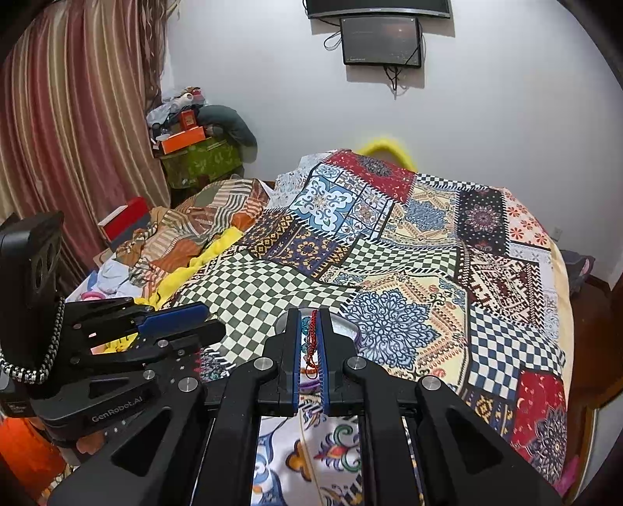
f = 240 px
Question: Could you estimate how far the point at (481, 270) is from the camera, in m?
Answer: 0.34 m

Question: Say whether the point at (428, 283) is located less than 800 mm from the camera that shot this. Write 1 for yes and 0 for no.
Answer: 1

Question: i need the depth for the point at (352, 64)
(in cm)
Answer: 91 cm

